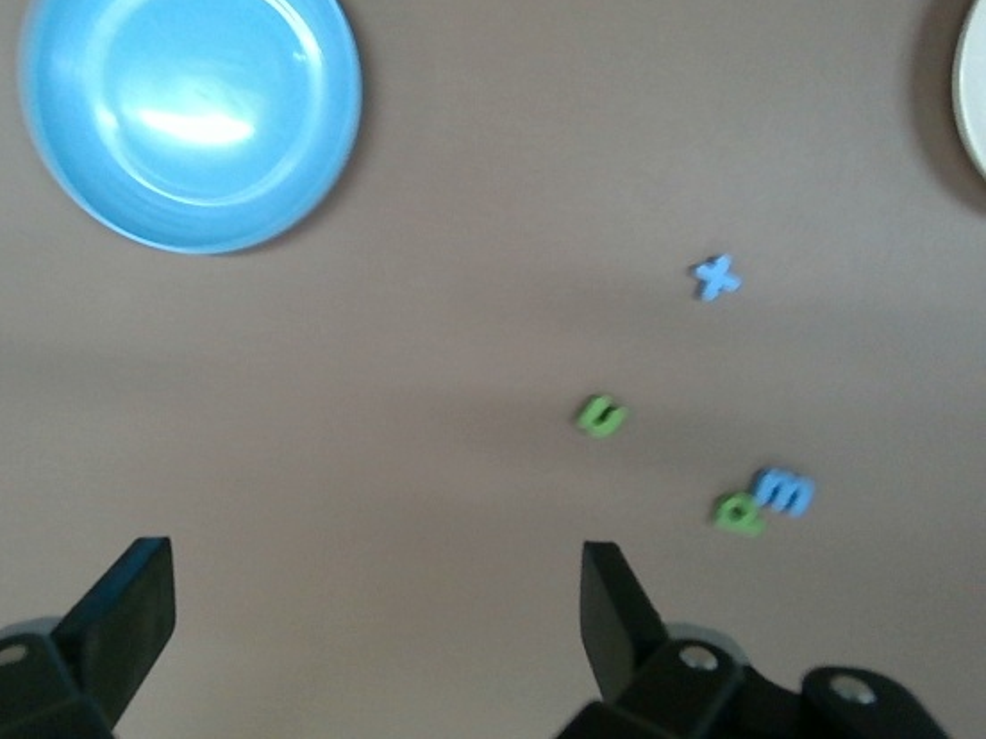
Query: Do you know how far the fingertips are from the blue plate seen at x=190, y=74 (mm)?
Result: Close to 365 mm.
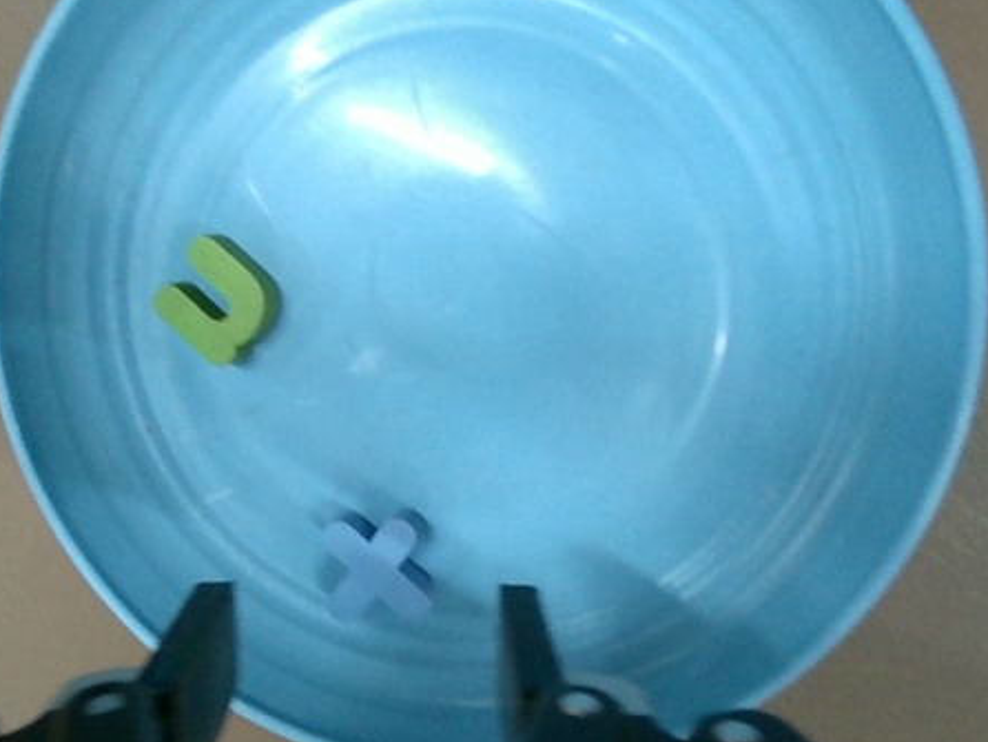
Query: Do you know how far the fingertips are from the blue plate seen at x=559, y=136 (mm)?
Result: Close to 112 mm.
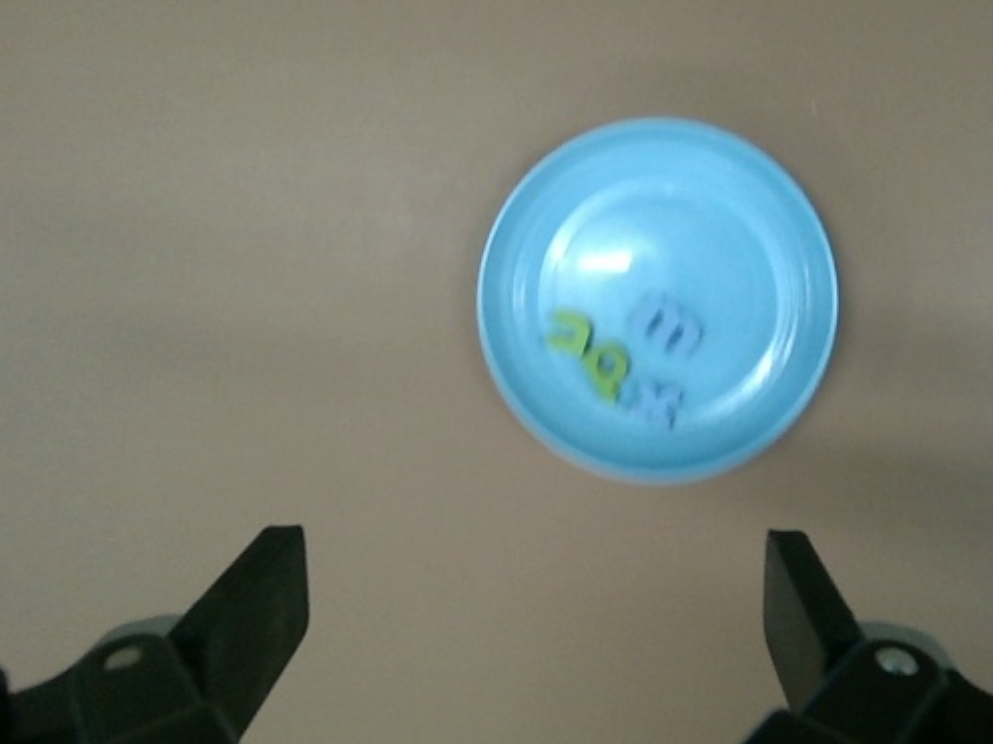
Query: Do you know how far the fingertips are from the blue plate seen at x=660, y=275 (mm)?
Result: Close to 298 mm.
